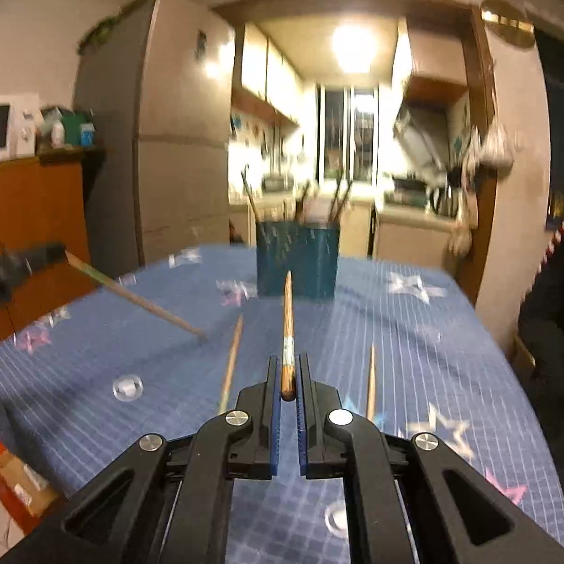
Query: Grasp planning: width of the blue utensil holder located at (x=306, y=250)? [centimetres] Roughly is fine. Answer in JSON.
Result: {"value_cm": 14}
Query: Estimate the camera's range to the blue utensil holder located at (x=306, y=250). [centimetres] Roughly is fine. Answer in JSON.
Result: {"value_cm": 47}
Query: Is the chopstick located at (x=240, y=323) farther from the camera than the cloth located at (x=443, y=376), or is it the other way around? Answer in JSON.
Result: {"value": "chopstick"}
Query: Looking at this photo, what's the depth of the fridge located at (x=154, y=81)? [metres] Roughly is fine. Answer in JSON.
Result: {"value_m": 0.71}
